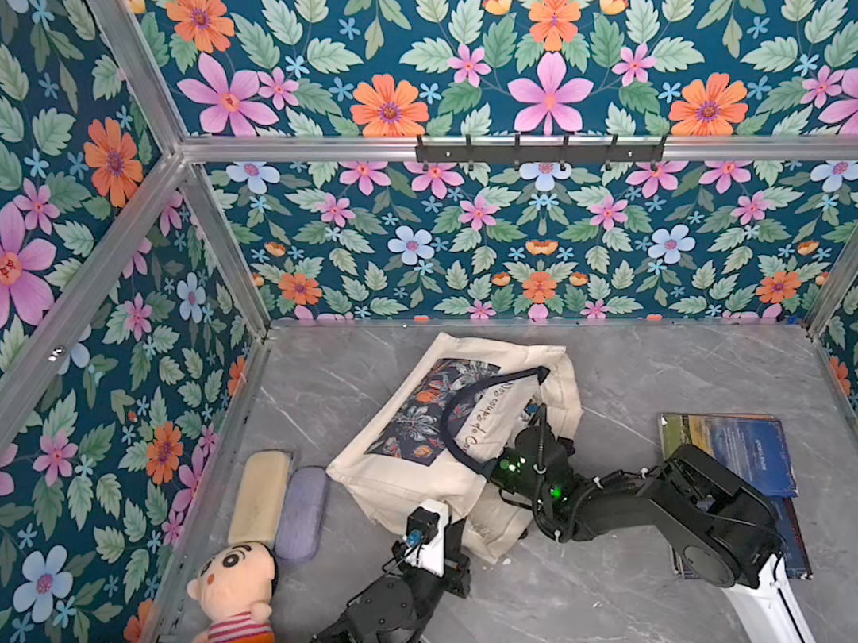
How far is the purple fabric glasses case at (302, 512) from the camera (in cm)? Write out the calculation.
Opposite edges: (292, 562), (312, 463)
Actual size ~ 16.1 cm
Size in the image = sqrt((312 - 292)**2 + (562 - 463)**2) = 101 px
Focal length ~ 580 px
Distance = focal length * actual size / size in the image = 580 * 16.1 / 101 = 92.5 cm
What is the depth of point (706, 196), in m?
1.042
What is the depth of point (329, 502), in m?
0.972
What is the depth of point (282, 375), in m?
1.150
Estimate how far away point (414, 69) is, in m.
0.863
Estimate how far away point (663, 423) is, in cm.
102.5
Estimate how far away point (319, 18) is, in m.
0.807
